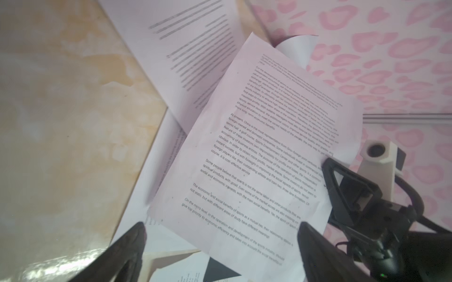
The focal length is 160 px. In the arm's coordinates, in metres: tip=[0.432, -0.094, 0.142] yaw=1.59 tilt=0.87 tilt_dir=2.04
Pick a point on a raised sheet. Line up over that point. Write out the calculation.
Raised sheet: at (257, 150)
Where the gripper would land: (135, 177)
Offset right in the picture ≈ 0.119 m
Offset up in the picture ≈ 0.024 m
Picture right, in the arm's axes = (cos(yaw), sin(yaw)) = (cos(1.59), sin(1.59)) = (-0.019, 1.000)
Picture up, in the arm's axes = (-sin(yaw), cos(yaw)) = (-1.000, -0.019)
Move = offset right × picture right + offset up × picture up = 0.119 × (-0.019, 1.000) + 0.024 × (-1.000, -0.019) = (-0.026, 0.119) m
New position = tip + move = (0.432, -0.094) + (-0.026, 0.119) = (0.406, 0.025) m
Distance to move = √((-0.026)² + 0.119²) = 0.122 m
Lined up before moving (within 0.02 m)? 0.122 ≥ 0.02, so no
